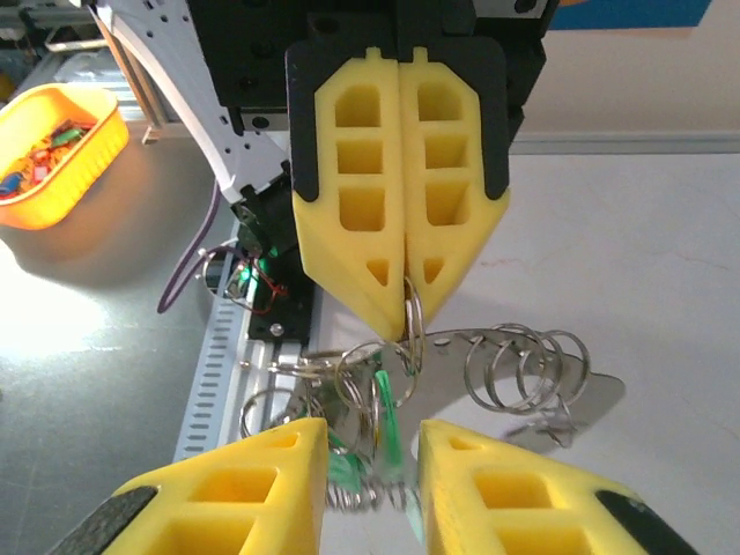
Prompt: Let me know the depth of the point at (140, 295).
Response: approximately 53.9 cm

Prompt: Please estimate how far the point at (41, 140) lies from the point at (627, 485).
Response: approximately 88.6 cm

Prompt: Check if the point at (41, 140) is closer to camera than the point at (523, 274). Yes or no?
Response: no

